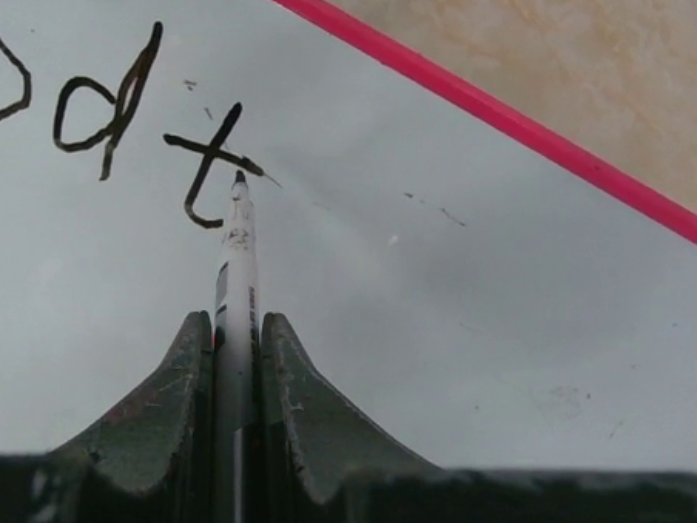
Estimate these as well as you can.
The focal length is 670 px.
For this image, determine the depth of the surface at (691, 241). 190mm
How far is the surface at (430, 153) from me, looking through this camera? 189mm
Depth to the surface at (491, 290), please. 211mm
Work out how far the surface at (491, 290) is from the surface at (430, 153). 49mm
How far does the surface at (167, 30) sit from the surface at (414, 324)? 119mm
